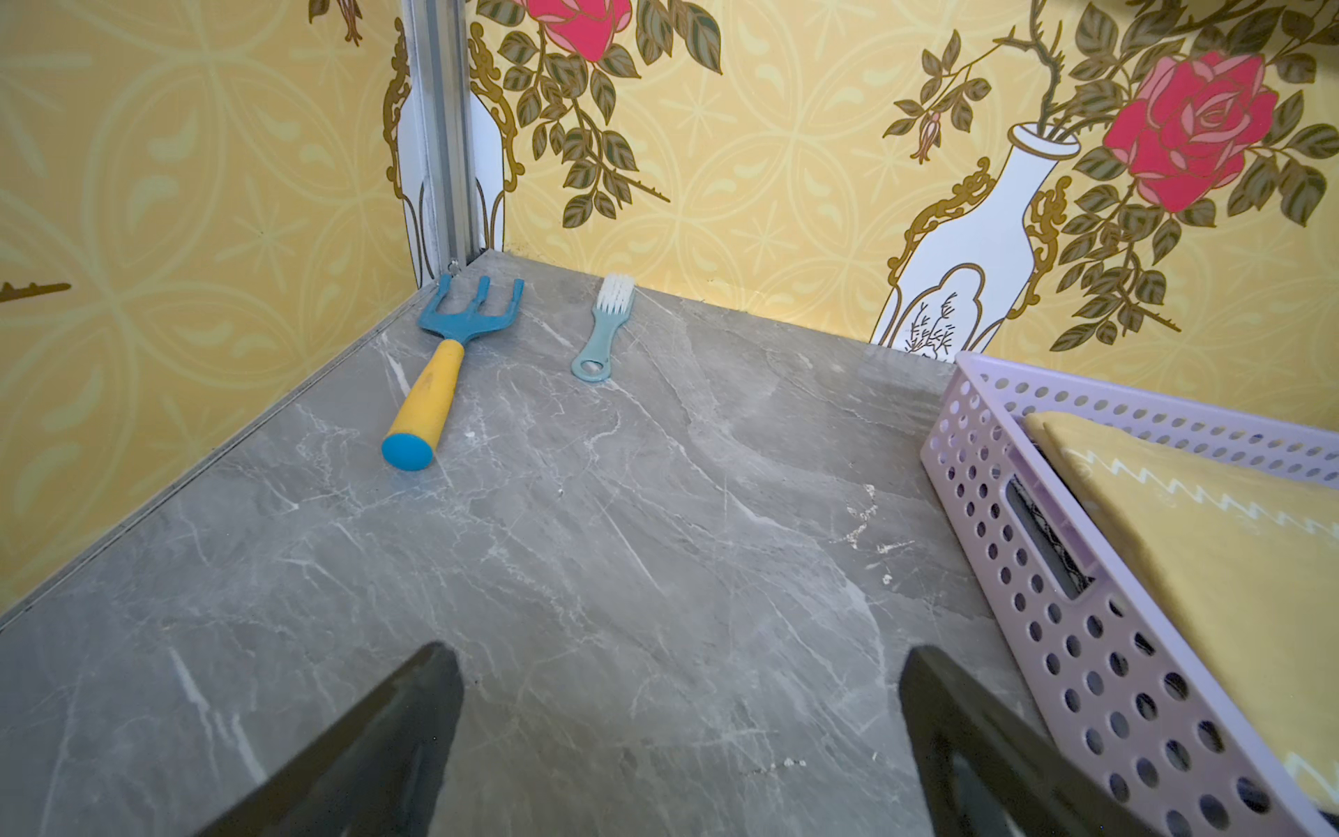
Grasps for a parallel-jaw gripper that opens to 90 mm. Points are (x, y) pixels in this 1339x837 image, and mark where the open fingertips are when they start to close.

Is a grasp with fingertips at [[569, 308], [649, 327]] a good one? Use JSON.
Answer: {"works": false, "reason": "slips"}

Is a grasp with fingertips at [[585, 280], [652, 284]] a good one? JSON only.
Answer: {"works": false, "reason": "misses"}

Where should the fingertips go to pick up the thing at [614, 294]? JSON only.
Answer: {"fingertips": [[591, 297], [642, 310]]}

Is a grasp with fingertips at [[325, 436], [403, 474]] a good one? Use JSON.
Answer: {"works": false, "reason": "slips"}

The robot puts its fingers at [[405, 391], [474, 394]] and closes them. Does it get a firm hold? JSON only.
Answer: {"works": true}

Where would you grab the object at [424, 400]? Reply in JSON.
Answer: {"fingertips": [[398, 402], [471, 408]]}

